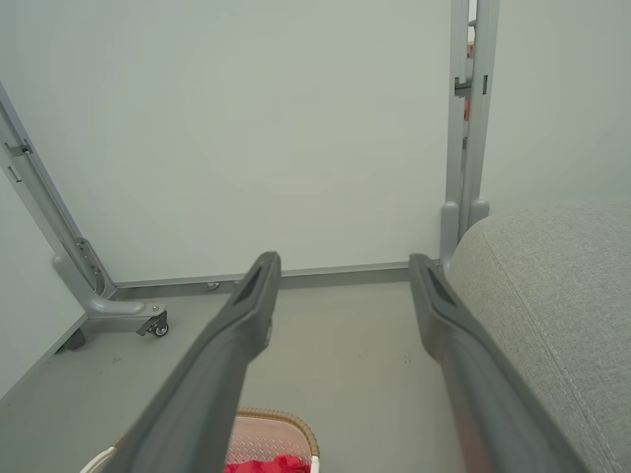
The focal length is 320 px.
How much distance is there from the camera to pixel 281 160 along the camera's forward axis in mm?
700

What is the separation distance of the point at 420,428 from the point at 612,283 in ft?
1.249

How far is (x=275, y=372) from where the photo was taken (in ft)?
2.185

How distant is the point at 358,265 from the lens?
0.814 metres

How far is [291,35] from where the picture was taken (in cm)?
58.1

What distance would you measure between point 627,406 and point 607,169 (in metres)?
0.638

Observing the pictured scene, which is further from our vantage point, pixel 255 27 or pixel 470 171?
pixel 470 171

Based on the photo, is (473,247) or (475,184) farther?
(475,184)

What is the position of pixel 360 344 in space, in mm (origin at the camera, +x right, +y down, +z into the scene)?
(98, 232, 687)

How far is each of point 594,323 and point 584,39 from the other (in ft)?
1.824

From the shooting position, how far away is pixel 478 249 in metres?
0.413

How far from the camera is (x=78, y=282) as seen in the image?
783mm

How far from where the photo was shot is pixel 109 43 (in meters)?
0.617

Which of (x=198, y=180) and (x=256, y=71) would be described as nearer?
(x=256, y=71)

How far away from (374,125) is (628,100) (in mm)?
481

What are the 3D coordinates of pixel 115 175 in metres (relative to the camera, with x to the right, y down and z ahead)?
(-0.458, -0.141, 0.757)

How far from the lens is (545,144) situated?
0.617 metres

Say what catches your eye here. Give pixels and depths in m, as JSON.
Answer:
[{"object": "seat", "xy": [609, 303], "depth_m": 0.256}]
